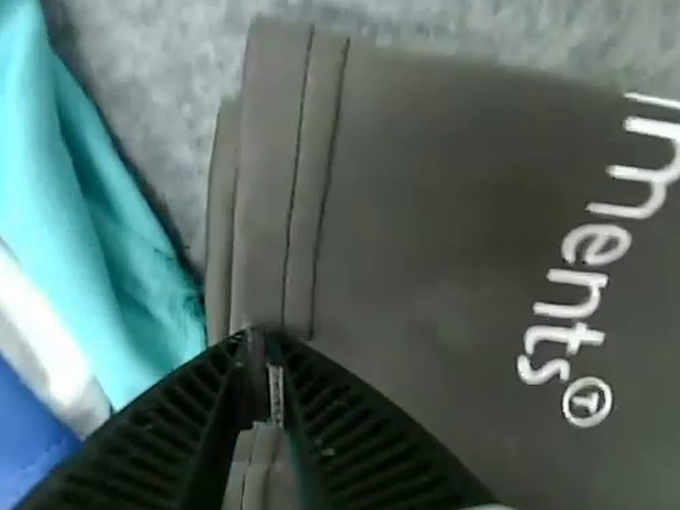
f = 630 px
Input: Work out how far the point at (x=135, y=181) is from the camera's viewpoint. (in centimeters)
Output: 13.7 centimeters
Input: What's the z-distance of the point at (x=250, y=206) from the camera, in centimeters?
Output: 13.0 centimeters
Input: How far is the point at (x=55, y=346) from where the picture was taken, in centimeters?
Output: 14.5 centimeters
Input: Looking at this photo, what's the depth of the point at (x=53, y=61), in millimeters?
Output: 120 millimeters
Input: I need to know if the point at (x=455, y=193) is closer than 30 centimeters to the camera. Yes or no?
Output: yes
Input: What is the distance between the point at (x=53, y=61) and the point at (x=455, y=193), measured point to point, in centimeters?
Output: 8.5 centimeters
